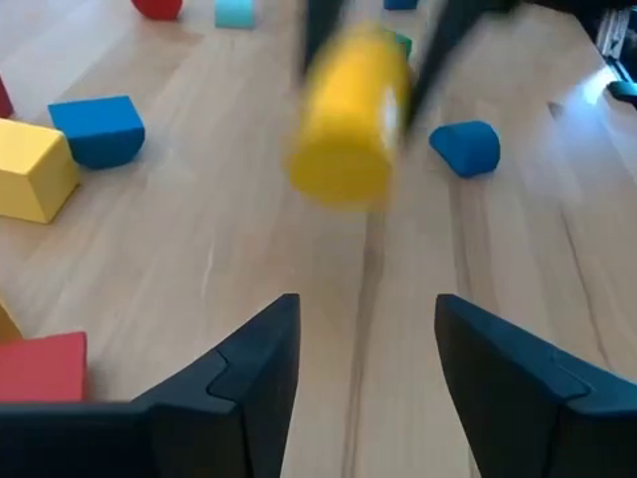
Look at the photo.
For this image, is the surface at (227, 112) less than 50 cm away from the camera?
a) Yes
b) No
a
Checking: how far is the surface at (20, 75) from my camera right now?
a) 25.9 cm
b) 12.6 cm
a
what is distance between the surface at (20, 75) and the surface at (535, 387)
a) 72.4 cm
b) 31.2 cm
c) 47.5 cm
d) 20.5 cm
b
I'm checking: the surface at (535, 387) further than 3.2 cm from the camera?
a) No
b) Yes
b
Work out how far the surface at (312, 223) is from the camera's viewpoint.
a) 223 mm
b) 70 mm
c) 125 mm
a
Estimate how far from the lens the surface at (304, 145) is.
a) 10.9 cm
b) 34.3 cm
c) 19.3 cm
a
